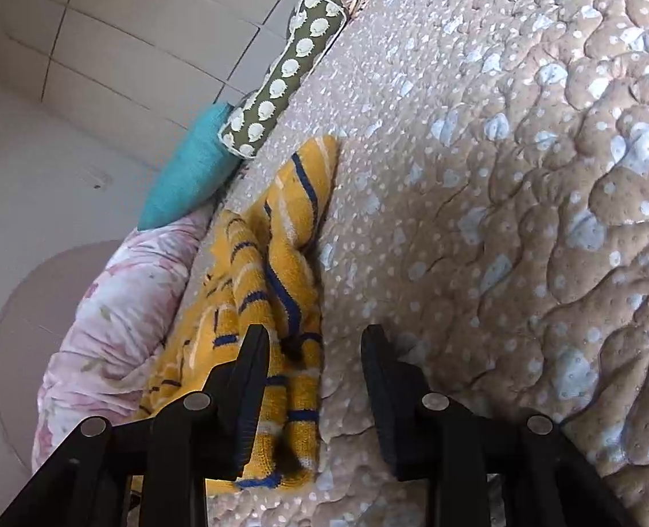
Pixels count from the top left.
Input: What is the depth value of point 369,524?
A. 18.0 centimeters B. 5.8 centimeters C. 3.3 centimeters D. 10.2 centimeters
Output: D
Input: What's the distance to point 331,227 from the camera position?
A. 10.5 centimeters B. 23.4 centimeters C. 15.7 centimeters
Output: B
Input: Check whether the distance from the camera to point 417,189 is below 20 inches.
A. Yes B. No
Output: A
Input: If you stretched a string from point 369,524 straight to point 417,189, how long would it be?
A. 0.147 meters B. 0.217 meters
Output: A
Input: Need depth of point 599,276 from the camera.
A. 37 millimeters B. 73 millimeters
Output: B
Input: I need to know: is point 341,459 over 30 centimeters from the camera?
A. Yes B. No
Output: B
